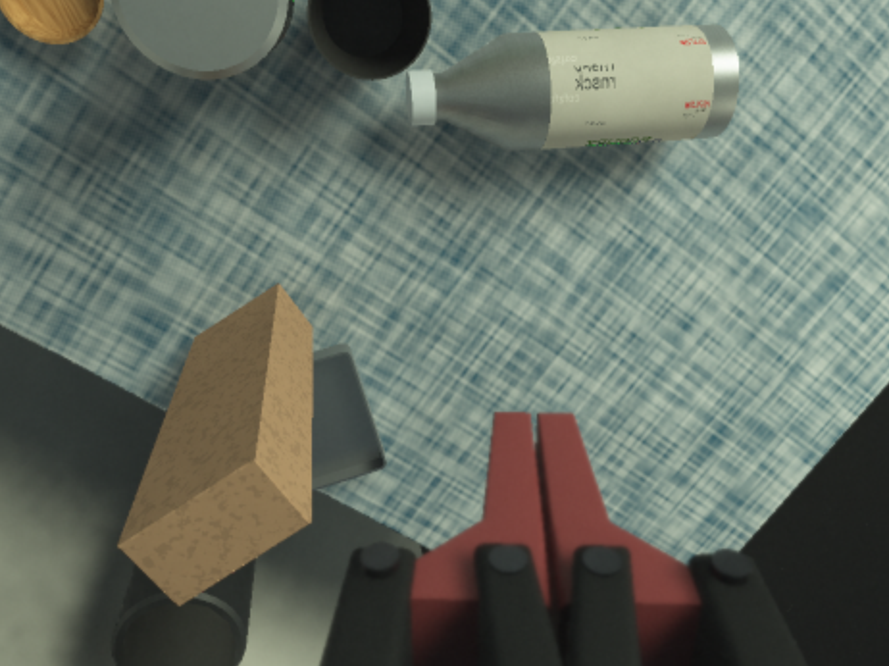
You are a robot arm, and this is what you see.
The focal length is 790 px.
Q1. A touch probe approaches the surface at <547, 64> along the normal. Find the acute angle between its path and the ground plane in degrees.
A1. 58

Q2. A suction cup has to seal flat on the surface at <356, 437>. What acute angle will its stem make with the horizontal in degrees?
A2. 90

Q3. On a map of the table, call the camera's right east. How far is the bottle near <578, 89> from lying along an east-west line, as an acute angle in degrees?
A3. 3

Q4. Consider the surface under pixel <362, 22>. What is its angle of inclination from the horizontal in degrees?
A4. 0

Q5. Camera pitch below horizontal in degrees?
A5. 66

